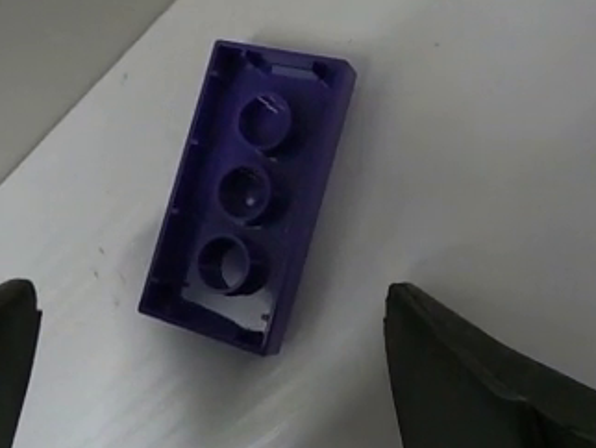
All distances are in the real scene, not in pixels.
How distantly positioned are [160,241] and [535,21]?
0.091m

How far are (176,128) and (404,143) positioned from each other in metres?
0.056

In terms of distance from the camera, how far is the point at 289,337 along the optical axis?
16.0 cm

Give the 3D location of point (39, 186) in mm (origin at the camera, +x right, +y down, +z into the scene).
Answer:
(-68, -10, 185)

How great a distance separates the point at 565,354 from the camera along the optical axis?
143mm

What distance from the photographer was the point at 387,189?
15.7 centimetres

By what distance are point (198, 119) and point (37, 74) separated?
1.79 inches

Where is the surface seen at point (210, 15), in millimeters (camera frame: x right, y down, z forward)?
(-22, -51, 176)

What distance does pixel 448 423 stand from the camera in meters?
0.109

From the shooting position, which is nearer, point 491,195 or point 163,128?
point 491,195

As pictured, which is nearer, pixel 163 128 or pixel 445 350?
pixel 445 350

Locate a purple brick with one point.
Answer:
[248, 195]

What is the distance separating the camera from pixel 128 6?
173 mm

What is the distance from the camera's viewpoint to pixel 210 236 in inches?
6.37

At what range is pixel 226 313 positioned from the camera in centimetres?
16.3

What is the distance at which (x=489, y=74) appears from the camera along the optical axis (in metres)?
0.154

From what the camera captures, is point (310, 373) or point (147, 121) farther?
point (147, 121)

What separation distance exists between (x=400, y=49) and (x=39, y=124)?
0.094 m
